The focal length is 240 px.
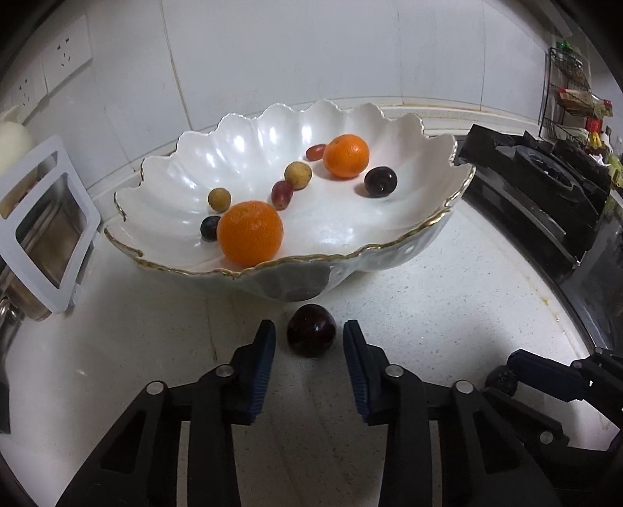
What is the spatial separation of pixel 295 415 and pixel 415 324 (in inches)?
3.36

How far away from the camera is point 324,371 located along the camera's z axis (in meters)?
0.12

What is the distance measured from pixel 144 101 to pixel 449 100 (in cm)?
52.9

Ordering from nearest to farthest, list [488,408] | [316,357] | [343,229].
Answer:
[488,408] → [316,357] → [343,229]

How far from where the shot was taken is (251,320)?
145 mm

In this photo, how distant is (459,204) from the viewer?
0.662 feet

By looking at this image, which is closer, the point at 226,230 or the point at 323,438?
the point at 323,438

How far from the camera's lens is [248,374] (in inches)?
3.03

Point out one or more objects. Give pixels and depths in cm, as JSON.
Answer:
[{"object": "speckled countertop", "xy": [428, 312], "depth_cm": 13.4}, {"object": "dark red plum", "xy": [312, 330], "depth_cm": 11.3}]

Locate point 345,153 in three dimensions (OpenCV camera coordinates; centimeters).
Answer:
(3.4, -10.3, 20.4)

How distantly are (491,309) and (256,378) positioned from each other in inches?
5.97

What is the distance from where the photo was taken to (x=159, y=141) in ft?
0.83

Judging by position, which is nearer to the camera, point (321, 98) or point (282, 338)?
point (282, 338)

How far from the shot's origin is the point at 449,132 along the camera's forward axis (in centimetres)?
34.7

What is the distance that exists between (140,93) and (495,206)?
1.462 feet

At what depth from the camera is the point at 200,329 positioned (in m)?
0.14

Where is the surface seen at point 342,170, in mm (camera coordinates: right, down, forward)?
(32, -89, 212)

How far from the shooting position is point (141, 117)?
8.46 inches
